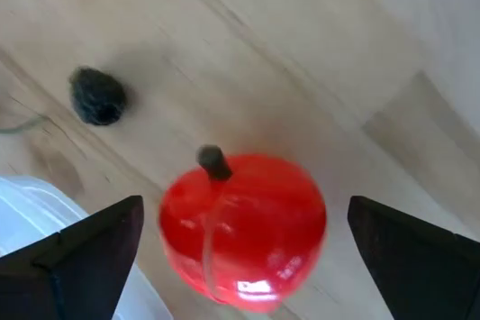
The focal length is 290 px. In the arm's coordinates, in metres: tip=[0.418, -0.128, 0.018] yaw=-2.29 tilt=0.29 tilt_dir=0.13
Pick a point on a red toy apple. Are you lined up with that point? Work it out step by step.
Red toy apple: at (242, 232)
Going straight down, the gripper lands at: (253, 211)
Error right in the picture ~ 0.000 m
Error up in the picture ~ 0.003 m
Picture right, in the arm's axes = (cos(yaw), sin(yaw)) = (cos(-2.29), sin(-2.29)) = (-0.659, -0.752)
Picture up, in the arm's axes = (-sin(yaw), cos(yaw)) = (0.752, -0.659)
Move = error right * picture right + error up * picture up = 0.000 * (-0.659, -0.752) + 0.003 * (0.752, -0.659) = (0.002, -0.002) m
Goal = tip + move = (0.418, -0.128) + (0.002, -0.002) = (0.420, -0.130) m
Distance to move = sqrt(0.002**2 + (-0.002)**2) = 0.003 m
Lined up (within 0.02 m)? 0.003 < 0.02, so yes
